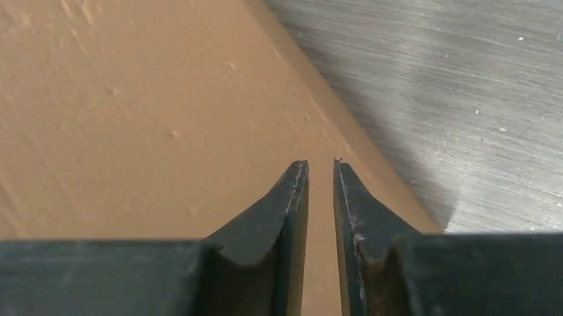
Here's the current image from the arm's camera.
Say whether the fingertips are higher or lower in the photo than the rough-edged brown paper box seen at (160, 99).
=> In the photo, the fingertips appear lower than the rough-edged brown paper box seen at (160, 99).
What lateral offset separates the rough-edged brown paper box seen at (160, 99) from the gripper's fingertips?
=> It comes to 8.7 cm to the left.
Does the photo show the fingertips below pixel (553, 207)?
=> No.
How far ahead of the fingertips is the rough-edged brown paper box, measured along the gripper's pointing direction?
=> I'd say 6.7 cm.
